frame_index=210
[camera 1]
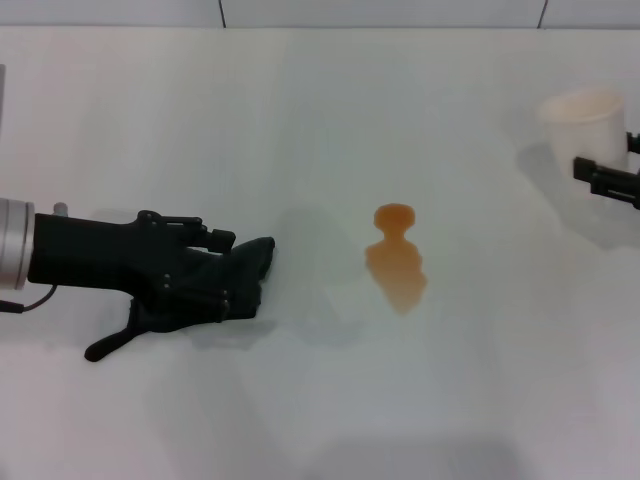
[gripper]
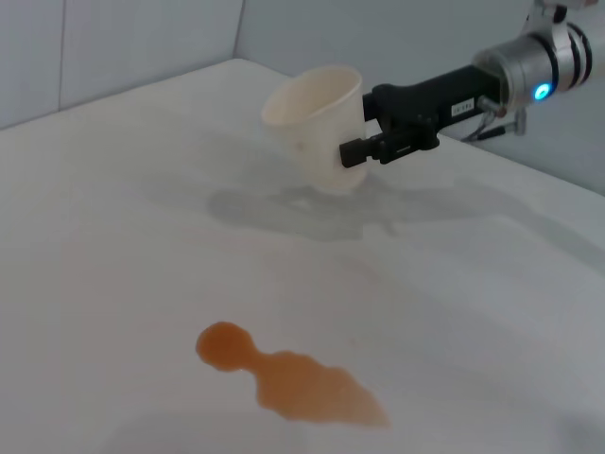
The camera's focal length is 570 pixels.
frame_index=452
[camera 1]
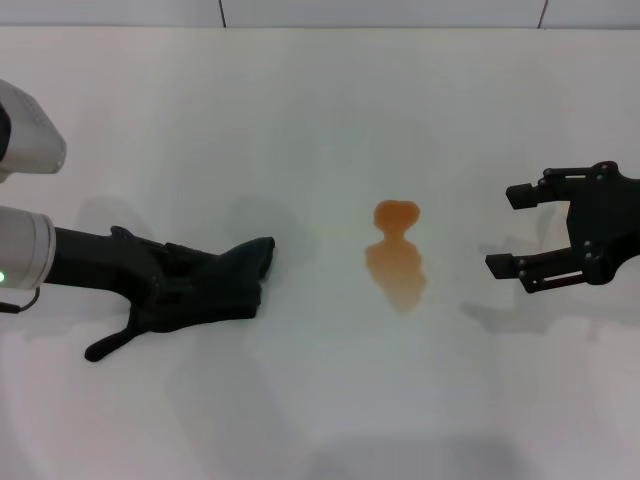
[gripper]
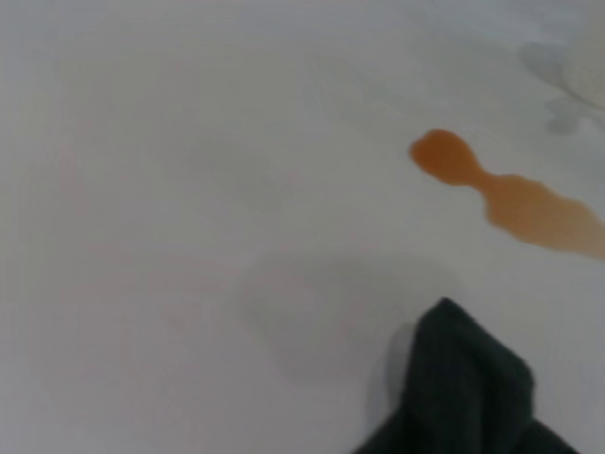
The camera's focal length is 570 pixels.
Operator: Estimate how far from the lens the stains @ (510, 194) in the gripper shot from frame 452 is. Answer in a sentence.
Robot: From where the picture was taken, the stains @ (510, 194) in the gripper shot from frame 452 is about 0.325 meters away.
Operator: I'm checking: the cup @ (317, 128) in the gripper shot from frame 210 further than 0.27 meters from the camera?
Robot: yes
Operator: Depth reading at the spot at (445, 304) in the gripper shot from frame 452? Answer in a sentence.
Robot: In camera coordinates, the spot at (445, 304) in the gripper shot from frame 452 has a depth of 0.259 meters.
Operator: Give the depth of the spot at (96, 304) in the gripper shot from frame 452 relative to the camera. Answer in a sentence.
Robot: Relative to the camera, the spot at (96, 304) in the gripper shot from frame 452 sits at a depth of 0.226 meters.
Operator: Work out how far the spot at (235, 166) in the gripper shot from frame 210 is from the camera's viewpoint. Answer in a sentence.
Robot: The camera is separated from the spot at (235, 166) in the gripper shot from frame 210 by 0.587 meters.
